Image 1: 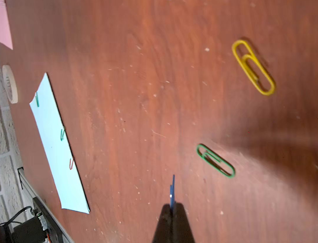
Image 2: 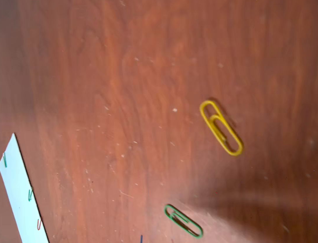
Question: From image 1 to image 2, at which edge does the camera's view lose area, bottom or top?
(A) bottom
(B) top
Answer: A

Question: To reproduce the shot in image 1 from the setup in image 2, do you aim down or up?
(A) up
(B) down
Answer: B

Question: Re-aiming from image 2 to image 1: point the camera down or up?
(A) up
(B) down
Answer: B

